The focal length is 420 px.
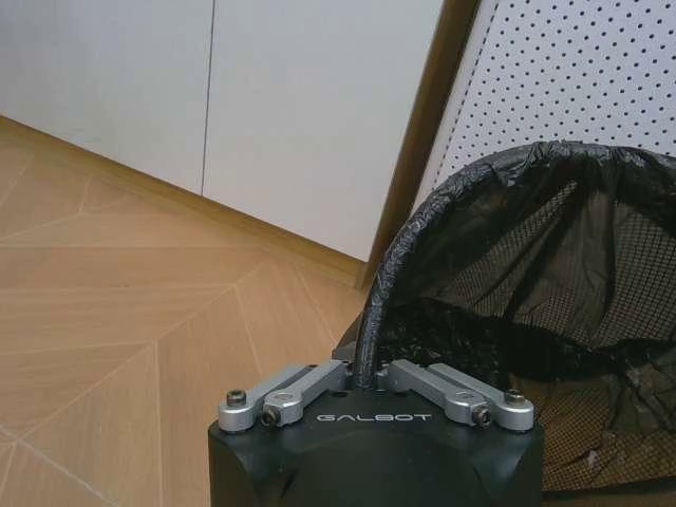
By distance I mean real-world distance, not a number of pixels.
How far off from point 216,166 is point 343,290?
370 millimetres

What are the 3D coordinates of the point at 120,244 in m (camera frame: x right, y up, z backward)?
(-0.429, 0.028, -0.816)

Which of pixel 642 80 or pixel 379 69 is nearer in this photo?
pixel 642 80

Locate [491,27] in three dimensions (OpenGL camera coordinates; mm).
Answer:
(208, 316, -565)

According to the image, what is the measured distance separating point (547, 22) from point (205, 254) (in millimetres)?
701

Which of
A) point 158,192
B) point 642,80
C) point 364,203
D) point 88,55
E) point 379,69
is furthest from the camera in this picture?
point 158,192

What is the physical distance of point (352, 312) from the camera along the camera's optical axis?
2.629 ft

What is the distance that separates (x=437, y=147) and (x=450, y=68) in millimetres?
132

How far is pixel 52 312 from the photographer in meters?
0.625

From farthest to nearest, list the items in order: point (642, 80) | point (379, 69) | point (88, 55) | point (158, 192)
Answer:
point (158, 192) > point (88, 55) > point (379, 69) > point (642, 80)

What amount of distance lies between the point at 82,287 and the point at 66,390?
0.729ft

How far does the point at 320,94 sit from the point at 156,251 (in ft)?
1.437

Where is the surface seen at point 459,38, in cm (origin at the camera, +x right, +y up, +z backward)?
(19.0, 34.8, -65.3)

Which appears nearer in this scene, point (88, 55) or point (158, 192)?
point (88, 55)

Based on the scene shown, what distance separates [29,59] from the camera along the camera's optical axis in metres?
0.934

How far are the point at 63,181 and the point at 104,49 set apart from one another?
12.97 inches

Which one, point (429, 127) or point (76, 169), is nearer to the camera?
point (429, 127)

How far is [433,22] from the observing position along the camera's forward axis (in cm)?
61.0

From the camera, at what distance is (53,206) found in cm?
88.0

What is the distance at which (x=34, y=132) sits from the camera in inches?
42.54

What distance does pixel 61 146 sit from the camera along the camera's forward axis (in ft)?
3.537

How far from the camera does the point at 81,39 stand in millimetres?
861

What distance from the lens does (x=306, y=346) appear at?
687mm
